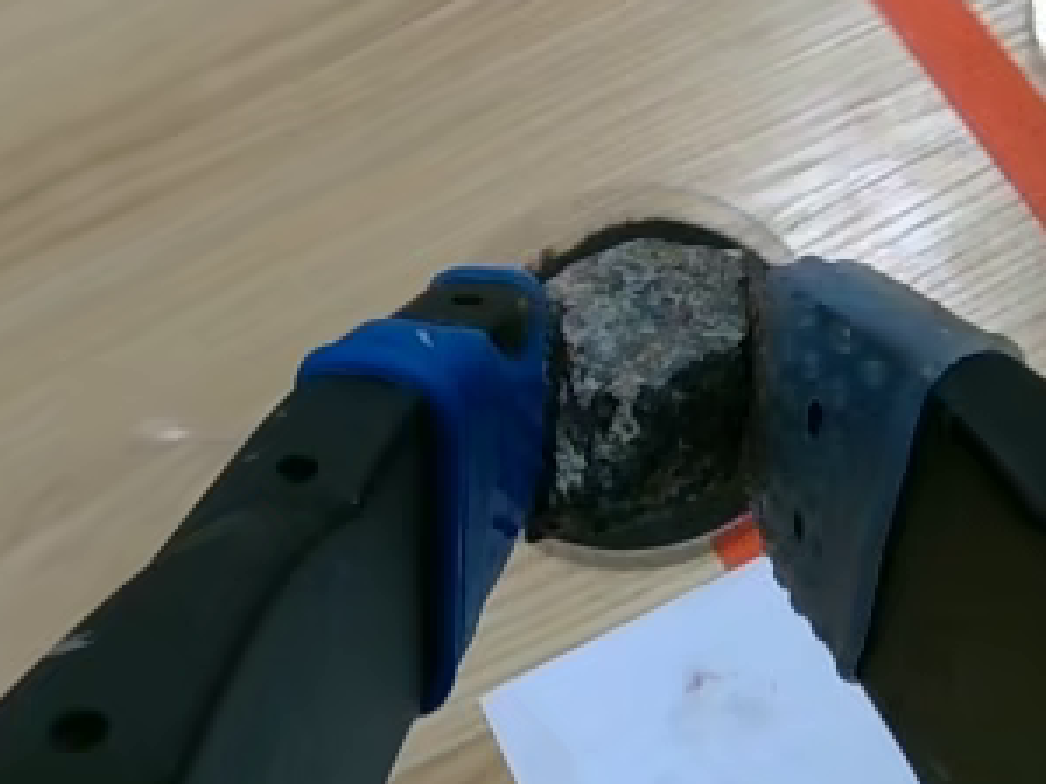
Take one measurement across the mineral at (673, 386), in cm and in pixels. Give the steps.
Physical span ≈ 2.1 cm
Endpoints: (555, 380), (751, 391)
Span in pixels = √((751 - 555)² + (391 - 380)²) = 196 px
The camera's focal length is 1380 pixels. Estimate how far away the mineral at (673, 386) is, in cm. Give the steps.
Depth = focal length × physical span / span in pixels = 1380 × 2.1 / 196 = 14.8 cm
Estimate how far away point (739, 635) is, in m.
0.281
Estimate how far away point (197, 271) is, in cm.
34.0
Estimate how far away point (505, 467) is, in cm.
13.2
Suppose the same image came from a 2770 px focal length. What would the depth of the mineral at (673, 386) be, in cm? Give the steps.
Depth = focal length × physical span / span in pixels = 2770 × 2.1 / 196 = 29.7 cm
